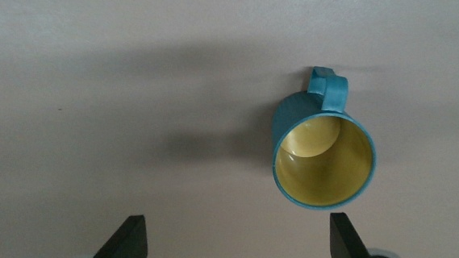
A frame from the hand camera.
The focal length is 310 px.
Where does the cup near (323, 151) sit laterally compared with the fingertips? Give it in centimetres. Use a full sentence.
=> Compared with the fingertips, the cup near (323, 151) sits off to the side by 7.8 cm to the right.
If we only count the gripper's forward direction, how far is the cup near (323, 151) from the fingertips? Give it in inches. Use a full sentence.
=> Along the tool axis, the cup near (323, 151) sits beyond the tool tip by 6.4 in.
